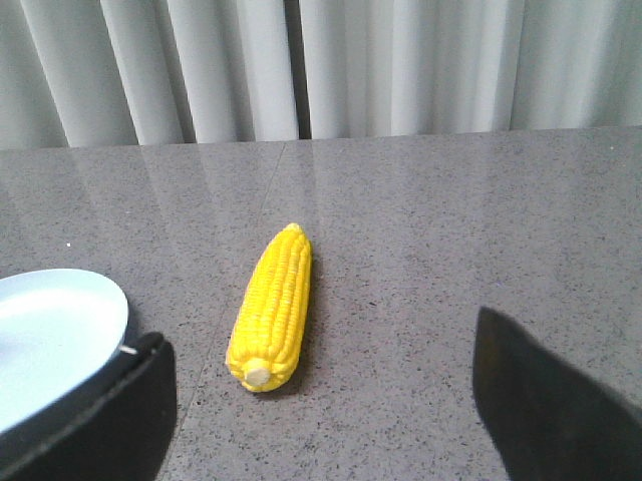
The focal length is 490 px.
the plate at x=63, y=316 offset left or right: 216 mm left
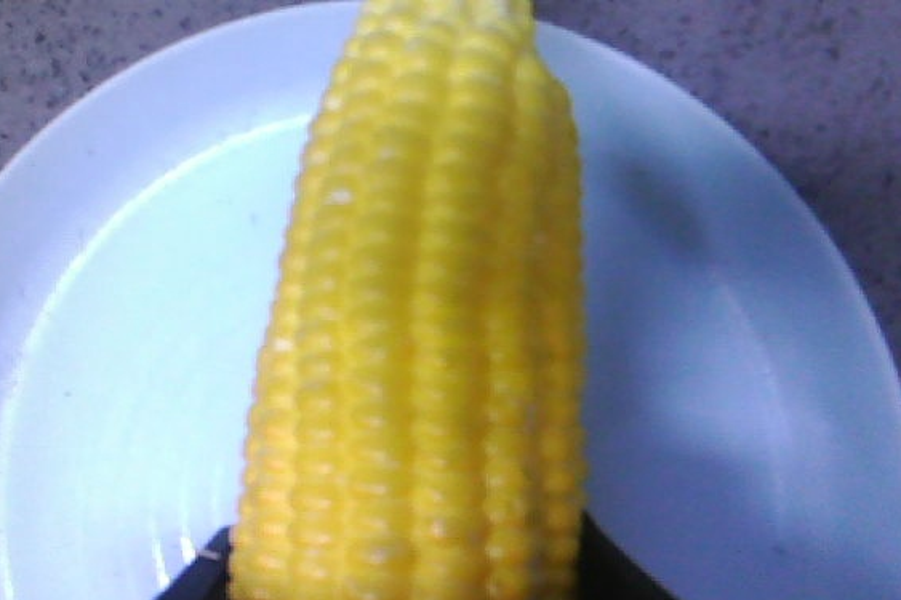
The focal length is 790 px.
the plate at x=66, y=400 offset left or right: 71 mm left
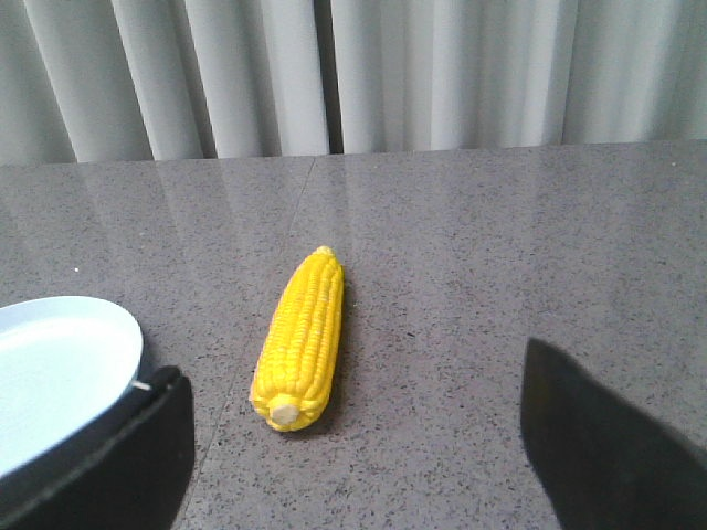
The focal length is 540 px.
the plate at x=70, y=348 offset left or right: 216 mm left
